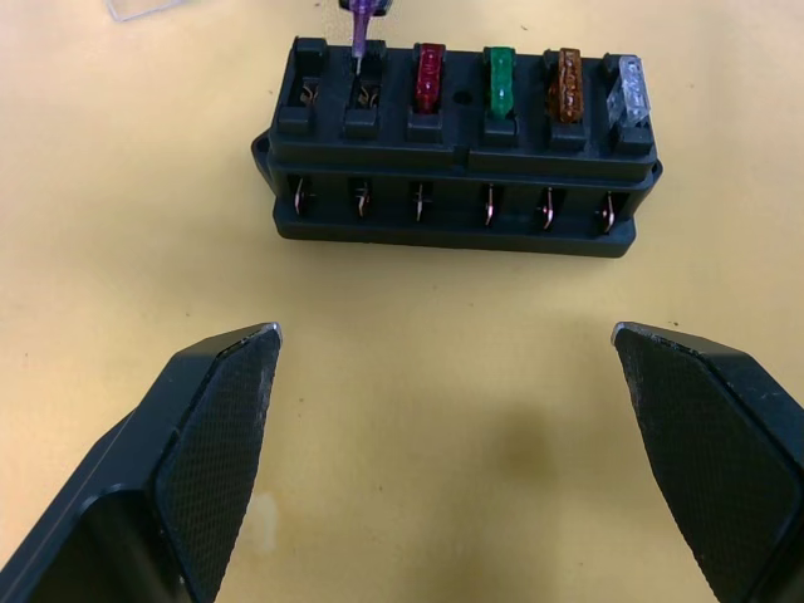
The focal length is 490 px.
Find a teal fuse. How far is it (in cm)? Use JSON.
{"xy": [500, 57], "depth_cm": 11.7}
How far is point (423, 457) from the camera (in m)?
0.109
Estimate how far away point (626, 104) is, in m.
0.111
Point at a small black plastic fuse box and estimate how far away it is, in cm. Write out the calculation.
Pixel: (361, 168)
Edges: (452, 246), (463, 52)
Span in pixels = √((463 - 452)² + (246 - 52)²) = 194 px
True span ≈ 4.9 cm
Distance from the camera = focal length × true span / span in pixels = 490 × 4.9 / 194 = 12.4 cm
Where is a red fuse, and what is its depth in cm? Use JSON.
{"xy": [431, 53], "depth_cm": 11.6}
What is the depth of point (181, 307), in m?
0.125
